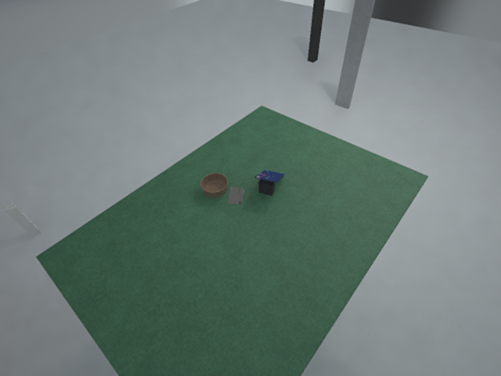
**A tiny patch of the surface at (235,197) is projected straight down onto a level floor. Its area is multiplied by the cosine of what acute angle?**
Approx. 0 degrees

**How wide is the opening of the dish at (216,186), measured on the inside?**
Approx. 4 inches

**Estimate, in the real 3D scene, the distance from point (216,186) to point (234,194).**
Approx. 3 inches

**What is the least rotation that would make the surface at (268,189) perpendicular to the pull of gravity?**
Approx. 89 degrees

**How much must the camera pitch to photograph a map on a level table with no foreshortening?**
Approx. 43 degrees

